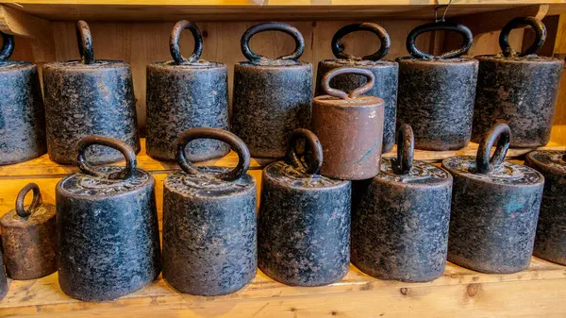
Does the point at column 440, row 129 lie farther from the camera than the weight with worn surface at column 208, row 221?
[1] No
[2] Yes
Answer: 2
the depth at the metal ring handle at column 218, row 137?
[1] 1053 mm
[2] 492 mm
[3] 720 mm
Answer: 1
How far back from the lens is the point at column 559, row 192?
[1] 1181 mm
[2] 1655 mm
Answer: 1
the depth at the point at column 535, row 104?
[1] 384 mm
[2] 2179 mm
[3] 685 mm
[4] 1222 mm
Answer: 4
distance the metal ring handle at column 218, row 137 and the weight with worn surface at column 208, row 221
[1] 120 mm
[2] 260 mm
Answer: 1
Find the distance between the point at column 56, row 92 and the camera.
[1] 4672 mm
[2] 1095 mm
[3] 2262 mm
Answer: 2
